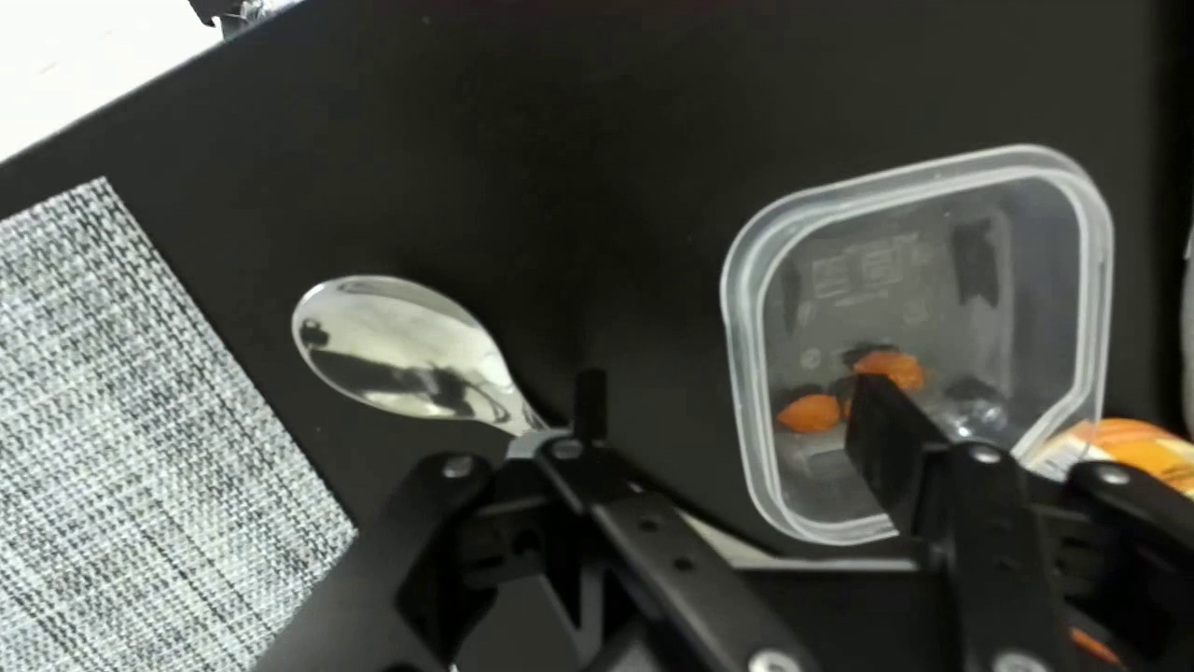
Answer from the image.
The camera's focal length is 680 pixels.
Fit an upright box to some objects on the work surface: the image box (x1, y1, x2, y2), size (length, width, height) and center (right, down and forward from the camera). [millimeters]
- silver metal spoon: [292, 275, 546, 436]; [61, 32, 19]; [-41, 4, 170] mm

